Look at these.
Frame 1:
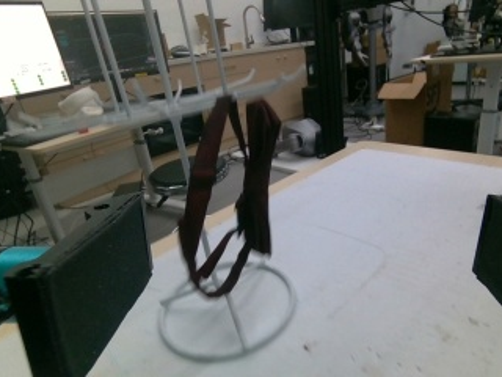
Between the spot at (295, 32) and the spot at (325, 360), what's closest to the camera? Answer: spot at (325, 360)
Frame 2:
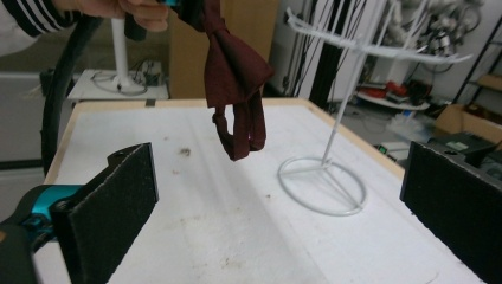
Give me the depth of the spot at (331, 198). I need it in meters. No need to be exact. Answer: 0.4
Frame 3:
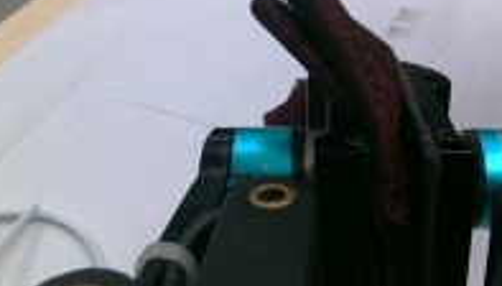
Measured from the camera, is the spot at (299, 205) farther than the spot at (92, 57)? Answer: No.
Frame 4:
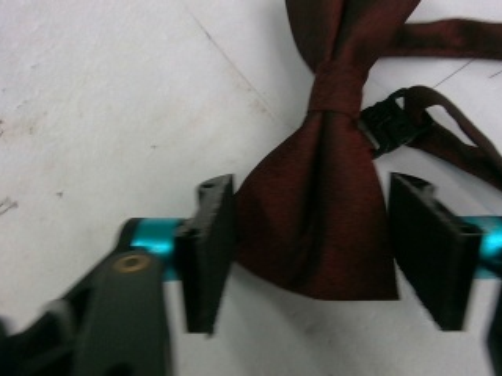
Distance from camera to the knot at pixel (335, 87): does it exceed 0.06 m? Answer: Yes.
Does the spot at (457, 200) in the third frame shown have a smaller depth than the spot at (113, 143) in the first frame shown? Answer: Yes.
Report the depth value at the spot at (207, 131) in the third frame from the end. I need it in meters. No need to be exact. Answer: 0.5
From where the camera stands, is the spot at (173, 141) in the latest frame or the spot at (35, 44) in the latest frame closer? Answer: spot at (173, 141) in the latest frame
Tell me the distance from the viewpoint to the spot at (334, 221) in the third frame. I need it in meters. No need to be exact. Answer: 0.1
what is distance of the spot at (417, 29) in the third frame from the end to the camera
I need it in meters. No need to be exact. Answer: 2.6
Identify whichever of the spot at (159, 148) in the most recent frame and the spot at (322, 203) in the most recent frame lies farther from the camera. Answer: spot at (159, 148) in the most recent frame
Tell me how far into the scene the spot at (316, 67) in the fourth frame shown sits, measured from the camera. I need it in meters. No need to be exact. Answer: 0.1
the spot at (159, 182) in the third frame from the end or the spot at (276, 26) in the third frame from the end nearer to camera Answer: spot at (159, 182) in the third frame from the end
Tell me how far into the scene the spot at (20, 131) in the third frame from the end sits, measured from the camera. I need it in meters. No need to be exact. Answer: 1.7
